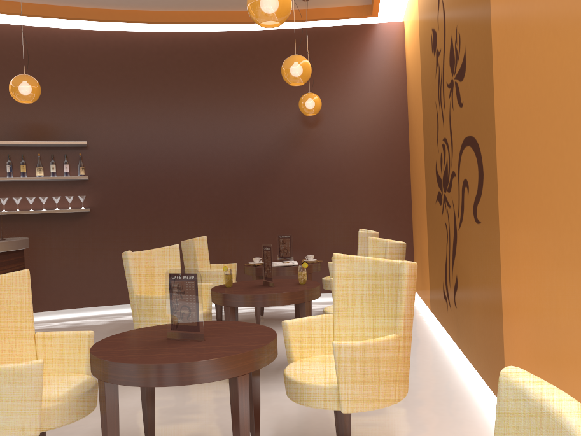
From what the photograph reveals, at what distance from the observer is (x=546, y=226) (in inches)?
93.8

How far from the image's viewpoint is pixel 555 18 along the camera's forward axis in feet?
7.15

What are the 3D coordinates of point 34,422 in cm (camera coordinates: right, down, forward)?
(-110, 88, 242)

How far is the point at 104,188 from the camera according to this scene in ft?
24.9

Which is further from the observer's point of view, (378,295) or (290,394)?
(378,295)

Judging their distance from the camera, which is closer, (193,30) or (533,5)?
(533,5)

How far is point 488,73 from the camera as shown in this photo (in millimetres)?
3248

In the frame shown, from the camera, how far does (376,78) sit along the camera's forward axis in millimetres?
7757

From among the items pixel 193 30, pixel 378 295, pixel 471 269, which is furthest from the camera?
pixel 193 30

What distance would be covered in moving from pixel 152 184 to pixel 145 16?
2.21m

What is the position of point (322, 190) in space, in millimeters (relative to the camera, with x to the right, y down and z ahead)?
(452, -381, 7841)

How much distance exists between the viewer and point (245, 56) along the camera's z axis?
7841 mm

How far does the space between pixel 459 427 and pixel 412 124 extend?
4782mm

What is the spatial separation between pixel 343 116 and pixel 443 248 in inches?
126

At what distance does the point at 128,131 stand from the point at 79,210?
4.12 ft

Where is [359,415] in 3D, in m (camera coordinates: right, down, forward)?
(0.42, 1.21, 3.45)

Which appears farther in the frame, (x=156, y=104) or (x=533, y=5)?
(x=156, y=104)

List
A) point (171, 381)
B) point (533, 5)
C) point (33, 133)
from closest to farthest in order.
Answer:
point (171, 381)
point (533, 5)
point (33, 133)

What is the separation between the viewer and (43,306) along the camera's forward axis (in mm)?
7353

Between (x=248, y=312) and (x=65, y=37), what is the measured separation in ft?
14.2

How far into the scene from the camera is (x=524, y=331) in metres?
2.76

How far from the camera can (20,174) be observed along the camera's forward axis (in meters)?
7.13

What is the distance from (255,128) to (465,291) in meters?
4.45
